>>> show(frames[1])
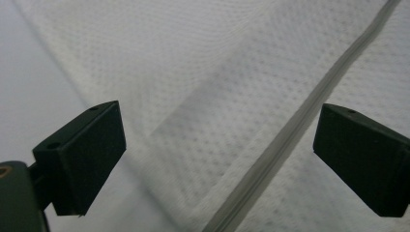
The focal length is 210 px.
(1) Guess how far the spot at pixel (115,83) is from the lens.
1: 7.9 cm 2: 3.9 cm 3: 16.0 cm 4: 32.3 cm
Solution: 3
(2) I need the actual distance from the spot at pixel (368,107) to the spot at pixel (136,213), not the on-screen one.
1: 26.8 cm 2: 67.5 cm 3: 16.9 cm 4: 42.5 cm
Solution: 3
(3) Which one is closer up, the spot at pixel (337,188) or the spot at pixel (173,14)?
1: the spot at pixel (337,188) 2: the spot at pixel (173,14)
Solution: 1
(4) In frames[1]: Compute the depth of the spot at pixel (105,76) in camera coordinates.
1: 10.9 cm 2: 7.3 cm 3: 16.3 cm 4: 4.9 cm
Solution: 3
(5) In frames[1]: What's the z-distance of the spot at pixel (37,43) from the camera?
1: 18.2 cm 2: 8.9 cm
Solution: 1
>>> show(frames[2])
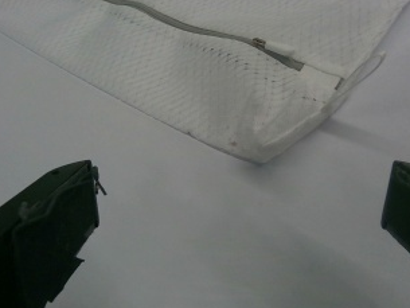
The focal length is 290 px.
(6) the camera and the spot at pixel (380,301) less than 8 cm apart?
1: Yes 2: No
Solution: 2
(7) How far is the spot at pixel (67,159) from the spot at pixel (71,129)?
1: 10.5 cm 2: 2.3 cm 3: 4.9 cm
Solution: 2
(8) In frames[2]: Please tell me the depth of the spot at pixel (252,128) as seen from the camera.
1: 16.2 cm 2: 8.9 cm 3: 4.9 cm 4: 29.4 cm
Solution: 1
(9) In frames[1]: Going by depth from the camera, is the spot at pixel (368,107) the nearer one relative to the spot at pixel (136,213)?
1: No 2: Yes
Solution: 1
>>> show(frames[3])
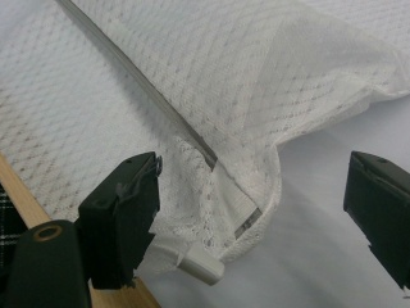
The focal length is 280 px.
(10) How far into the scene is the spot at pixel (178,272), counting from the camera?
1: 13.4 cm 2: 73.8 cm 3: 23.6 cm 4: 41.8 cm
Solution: 1
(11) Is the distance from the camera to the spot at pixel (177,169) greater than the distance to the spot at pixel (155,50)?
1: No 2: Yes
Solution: 1
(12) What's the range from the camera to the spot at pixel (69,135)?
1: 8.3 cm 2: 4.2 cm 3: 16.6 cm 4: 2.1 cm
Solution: 3
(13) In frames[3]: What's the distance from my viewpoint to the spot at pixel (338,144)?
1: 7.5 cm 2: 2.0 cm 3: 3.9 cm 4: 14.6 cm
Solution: 4
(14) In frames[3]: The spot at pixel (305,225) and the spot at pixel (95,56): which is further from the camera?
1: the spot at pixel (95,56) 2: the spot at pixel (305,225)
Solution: 1
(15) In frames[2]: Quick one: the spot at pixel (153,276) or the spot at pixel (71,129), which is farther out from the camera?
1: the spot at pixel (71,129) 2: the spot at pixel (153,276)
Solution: 1
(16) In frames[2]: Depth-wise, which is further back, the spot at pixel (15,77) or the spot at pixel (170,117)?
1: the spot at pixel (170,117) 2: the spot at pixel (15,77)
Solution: 2
